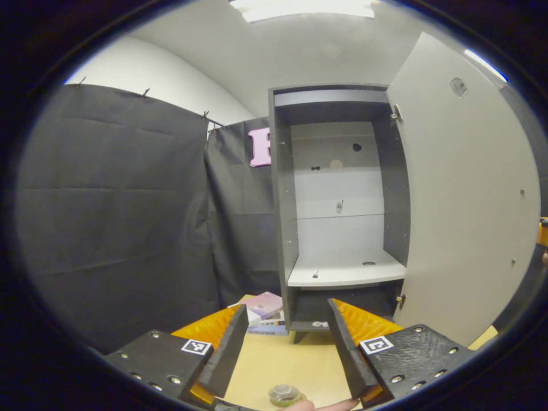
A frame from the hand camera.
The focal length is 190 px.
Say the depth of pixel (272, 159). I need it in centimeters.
46.4 cm
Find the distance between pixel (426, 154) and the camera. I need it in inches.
11.2 in
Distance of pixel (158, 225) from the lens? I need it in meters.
0.887 m
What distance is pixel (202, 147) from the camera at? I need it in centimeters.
126.7 cm
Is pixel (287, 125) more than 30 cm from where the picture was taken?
yes
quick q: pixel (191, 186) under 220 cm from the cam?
yes
